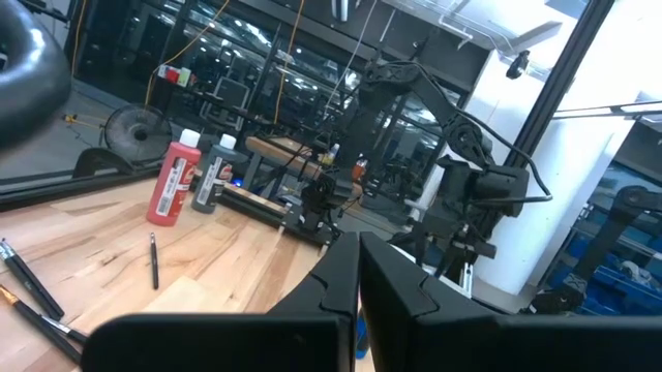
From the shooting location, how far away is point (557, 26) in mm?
3262

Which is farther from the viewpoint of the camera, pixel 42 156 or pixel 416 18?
pixel 416 18

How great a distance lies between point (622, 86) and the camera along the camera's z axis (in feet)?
10.070

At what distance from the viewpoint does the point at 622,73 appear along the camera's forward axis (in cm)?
302.5

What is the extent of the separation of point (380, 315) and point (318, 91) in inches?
170.00

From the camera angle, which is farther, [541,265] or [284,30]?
[284,30]

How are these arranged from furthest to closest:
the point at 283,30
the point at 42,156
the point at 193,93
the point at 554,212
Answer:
the point at 283,30, the point at 193,93, the point at 554,212, the point at 42,156

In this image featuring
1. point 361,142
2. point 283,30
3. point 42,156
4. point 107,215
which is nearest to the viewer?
point 107,215

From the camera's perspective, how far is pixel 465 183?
0.565 metres

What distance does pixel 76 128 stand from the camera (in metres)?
3.369

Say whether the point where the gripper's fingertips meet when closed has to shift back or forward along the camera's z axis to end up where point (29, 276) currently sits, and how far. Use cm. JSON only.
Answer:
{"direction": "forward", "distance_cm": 22.4}

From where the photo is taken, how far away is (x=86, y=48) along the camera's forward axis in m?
4.027

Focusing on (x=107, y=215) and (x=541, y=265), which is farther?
(x=541, y=265)

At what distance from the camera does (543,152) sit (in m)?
3.526

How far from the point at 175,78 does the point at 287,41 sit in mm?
1399

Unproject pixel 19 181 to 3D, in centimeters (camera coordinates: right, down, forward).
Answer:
(-199.5, -5.2, 210.6)

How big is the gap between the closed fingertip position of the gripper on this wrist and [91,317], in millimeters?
343

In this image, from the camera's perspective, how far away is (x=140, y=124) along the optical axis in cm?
311.3

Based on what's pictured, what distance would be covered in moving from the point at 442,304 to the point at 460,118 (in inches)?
22.48

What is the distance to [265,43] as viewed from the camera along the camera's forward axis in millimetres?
4148

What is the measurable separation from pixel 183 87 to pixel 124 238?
12.509ft

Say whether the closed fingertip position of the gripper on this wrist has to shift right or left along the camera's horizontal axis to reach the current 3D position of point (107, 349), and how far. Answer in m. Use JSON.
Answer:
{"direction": "left", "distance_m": 0.034}

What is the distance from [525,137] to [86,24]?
5.044 metres

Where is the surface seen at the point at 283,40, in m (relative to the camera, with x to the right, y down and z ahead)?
(-0.611, -1.853, 4.157)

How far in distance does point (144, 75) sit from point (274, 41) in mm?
1642

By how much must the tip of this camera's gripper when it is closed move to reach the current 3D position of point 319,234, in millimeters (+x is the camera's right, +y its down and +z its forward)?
(-42, 84, 668)

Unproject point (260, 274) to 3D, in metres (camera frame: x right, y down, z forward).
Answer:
(-0.119, 0.139, 0.548)
